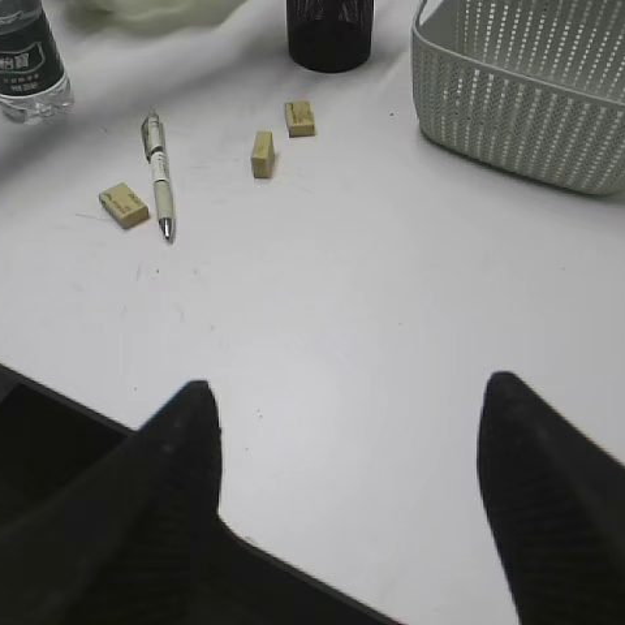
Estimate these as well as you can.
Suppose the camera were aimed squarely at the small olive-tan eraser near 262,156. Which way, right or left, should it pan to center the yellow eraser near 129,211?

left

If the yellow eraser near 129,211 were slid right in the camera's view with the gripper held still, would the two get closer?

yes

